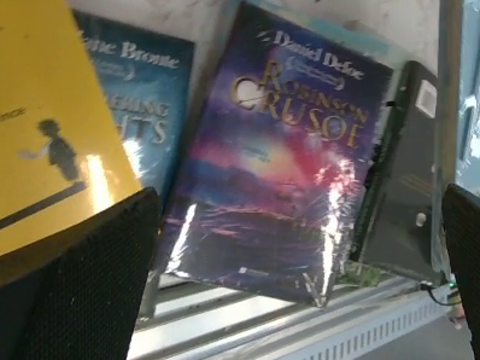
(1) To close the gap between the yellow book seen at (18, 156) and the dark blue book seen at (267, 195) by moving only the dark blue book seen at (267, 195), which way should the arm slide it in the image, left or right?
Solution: left
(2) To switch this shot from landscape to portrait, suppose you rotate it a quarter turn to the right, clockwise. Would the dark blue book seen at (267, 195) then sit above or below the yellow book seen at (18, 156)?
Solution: below
